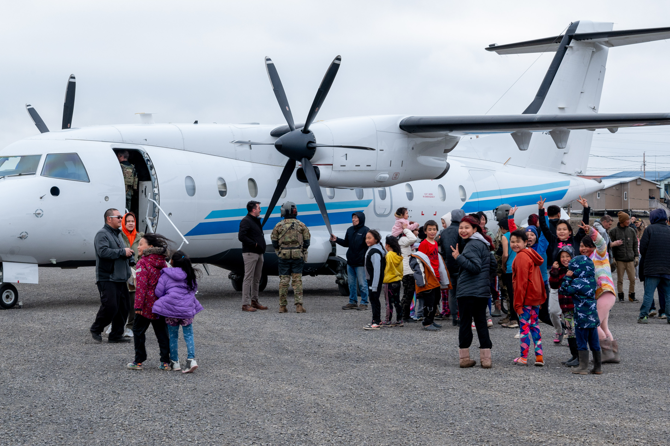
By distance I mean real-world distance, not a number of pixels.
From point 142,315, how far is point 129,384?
0.82 m

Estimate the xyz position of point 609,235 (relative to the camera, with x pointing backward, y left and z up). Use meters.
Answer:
(-14.04, -5.34, -0.23)

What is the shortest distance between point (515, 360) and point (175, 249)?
7.17 m

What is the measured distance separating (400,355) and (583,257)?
2343mm

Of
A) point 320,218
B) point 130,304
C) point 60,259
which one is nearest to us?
point 130,304

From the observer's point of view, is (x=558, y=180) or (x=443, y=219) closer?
(x=443, y=219)

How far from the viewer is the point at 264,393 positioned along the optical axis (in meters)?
6.58

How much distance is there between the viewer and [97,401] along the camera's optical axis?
20.3 feet

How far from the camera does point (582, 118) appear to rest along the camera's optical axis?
13.7 m

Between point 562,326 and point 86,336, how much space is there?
6.19 metres

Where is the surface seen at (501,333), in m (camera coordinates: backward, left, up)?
(-10.24, -2.35, -1.56)

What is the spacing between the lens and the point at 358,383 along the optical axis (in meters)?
6.97

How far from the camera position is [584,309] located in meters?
7.58

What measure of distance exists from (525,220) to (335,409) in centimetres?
1458

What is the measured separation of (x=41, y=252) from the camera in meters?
11.7

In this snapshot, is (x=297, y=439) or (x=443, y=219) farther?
(x=443, y=219)

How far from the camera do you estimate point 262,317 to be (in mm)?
11613

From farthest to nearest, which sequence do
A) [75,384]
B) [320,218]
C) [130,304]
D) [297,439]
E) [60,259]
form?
[320,218], [60,259], [130,304], [75,384], [297,439]

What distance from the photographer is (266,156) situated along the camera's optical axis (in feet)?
49.6

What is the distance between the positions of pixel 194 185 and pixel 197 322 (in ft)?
11.4

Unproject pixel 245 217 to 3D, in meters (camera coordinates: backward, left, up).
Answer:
(-12.75, 1.60, 0.10)

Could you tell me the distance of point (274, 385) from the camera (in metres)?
6.87
